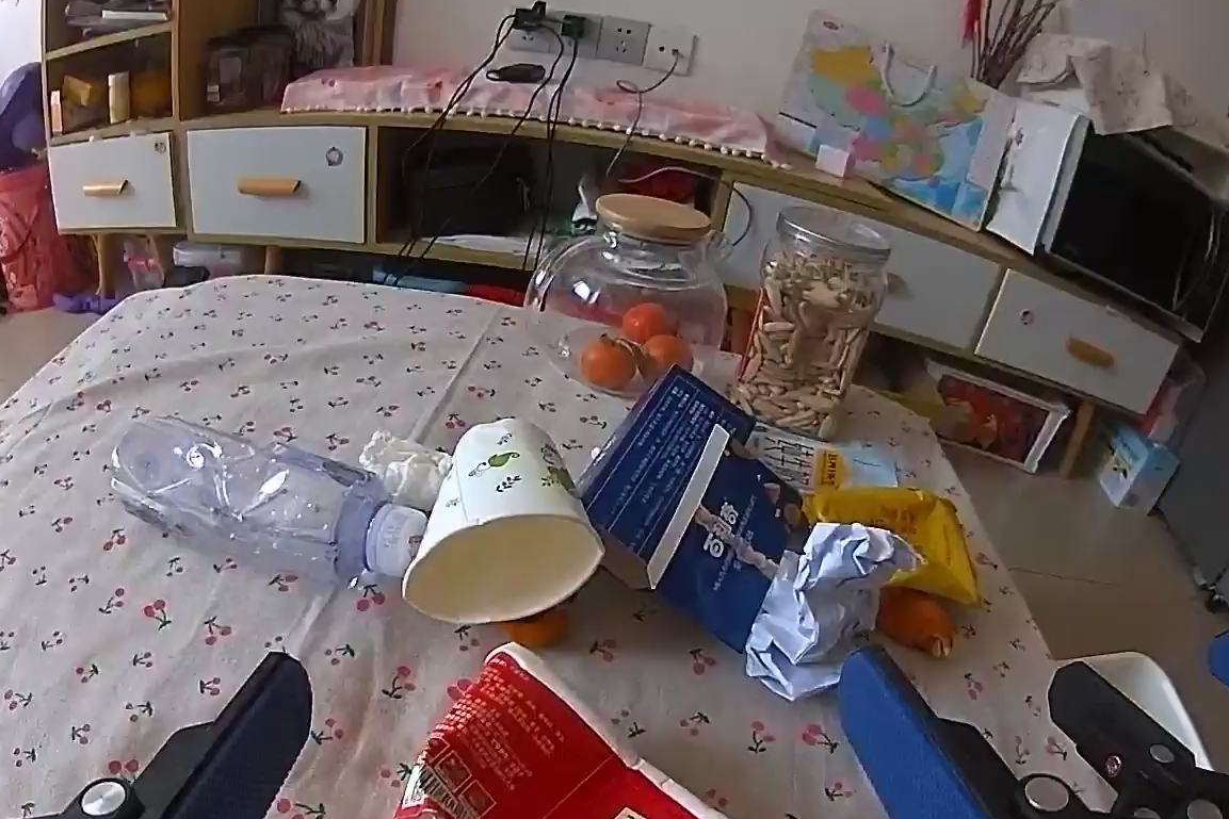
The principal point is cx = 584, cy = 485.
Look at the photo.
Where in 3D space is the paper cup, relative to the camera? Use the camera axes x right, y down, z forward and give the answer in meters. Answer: (-0.025, 0.026, 0.251)
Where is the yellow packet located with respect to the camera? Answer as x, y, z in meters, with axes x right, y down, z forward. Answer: (0.200, 0.024, 0.340)
